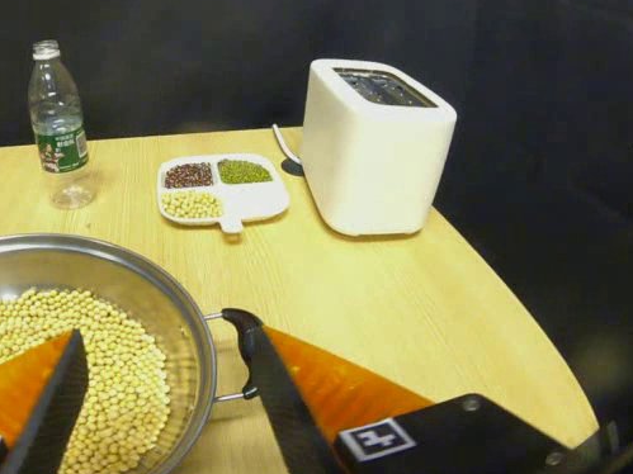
What depth does the camera see the pot @ 9,249 at?
[A] 145 millimetres
[B] 264 millimetres
B
Which sits closer to the camera, the spot at pixel 102,455 or the spot at pixel 6,99, in this frame?
[A] the spot at pixel 102,455
[B] the spot at pixel 6,99
A
Camera-to-spot at pixel 99,461 range?
[A] 105 millimetres
[B] 56 millimetres
[C] 196 millimetres
C
